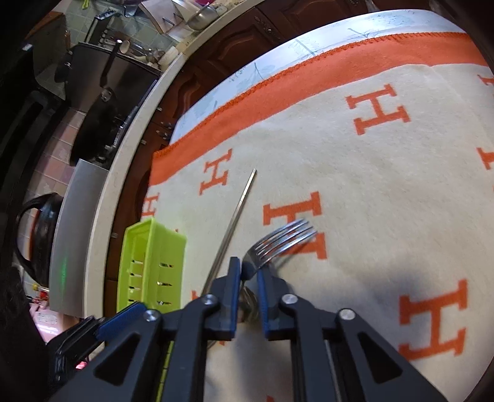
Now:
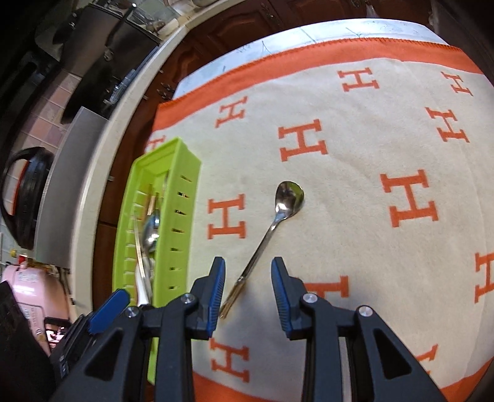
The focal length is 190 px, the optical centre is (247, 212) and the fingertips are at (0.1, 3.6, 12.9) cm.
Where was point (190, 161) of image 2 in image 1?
[170, 244]
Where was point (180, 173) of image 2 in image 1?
[157, 261]
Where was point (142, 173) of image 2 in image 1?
[135, 241]
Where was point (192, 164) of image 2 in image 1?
[173, 247]
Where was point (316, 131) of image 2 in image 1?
[314, 215]
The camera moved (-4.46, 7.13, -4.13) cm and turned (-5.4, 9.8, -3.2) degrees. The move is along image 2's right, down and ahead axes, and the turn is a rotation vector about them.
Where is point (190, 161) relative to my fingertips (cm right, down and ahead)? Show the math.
In image 1: (170, 244)
Lens distortion: small
Corrected for the turn = (170, 244) rotated by (5.4, -9.8, 3.2) degrees = (129, 222)
Disparity in x = 129 - 190 = -61 px
Pixels from centre = 129 - 247 = -118 px
Depth = (focal length × move right - pixels from centre × move ahead) / disparity = (190 × (-4.46) - (-118) × (-4.13)) / (-61) = (-847.4 - 487.34) / (-61) = -1334.74 / (-61) = 21.9 cm
Right of the camera ≈ -7.0 cm
Down from the camera ≈ -6.2 cm
Offset = (right, down, depth) - fingertips = (-7.0, -6.2, 21.9) - (0.1, 3.6, 12.9) = (-7.1, -9.8, 9.0) cm
Between the fingers? no
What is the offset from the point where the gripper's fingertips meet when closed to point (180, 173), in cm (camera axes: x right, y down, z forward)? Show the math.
In image 1: (157, 261)
Lens distortion: too large to triangulate
Depth by eye ≈ 19.5 cm
Right of the camera ≈ -7.4 cm
Down from the camera ≈ -4.3 cm
Offset = (right, down, depth) - fingertips = (-7.4, -4.3, 19.5) - (0.1, 3.6, 12.9) = (-7.5, -7.9, 6.6) cm
Between the fingers? no
